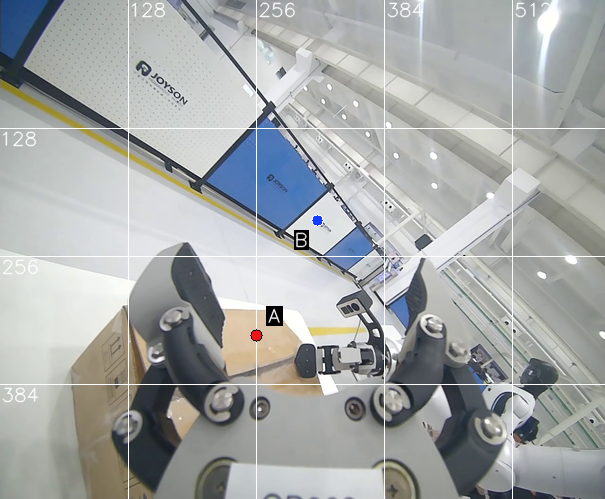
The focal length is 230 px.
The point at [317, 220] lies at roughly 3.69 m from the camera.
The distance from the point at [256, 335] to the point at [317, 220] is 3.34 m.
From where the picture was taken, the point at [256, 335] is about 0.42 m away.
